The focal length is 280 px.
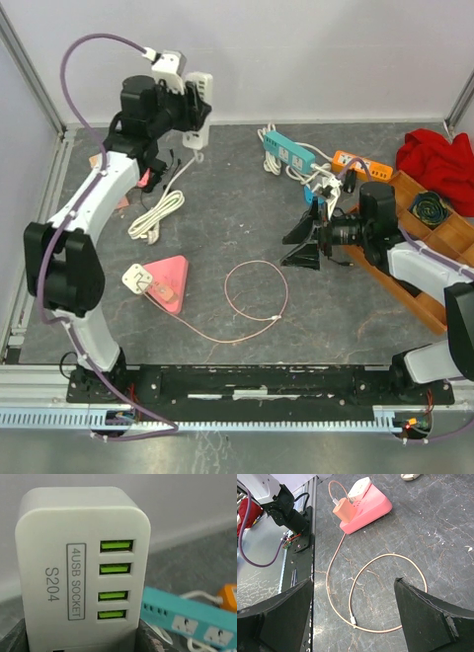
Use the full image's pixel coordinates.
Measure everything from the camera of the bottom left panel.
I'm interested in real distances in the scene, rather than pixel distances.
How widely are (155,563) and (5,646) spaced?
0.508 meters

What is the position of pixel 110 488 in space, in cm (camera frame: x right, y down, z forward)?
(-0.4, -3.0, 11.9)

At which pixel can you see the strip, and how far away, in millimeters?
[84, 549], 100 millimeters

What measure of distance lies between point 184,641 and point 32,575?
440 millimetres

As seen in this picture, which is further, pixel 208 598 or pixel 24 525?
pixel 208 598

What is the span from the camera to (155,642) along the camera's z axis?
107 millimetres

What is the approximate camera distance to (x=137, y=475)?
454mm

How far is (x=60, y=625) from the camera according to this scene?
4.43 inches

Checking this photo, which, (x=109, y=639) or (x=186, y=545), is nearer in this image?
(x=109, y=639)

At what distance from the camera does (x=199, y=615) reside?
1.359ft

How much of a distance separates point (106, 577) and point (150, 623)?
14.29 inches

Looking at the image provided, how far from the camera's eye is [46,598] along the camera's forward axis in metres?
0.105

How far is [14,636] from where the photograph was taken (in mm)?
107

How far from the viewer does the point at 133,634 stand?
125 millimetres

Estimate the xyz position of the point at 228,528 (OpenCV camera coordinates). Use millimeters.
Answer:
(255, -78, 697)

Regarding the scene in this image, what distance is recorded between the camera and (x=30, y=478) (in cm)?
35.9

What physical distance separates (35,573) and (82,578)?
0.018 metres
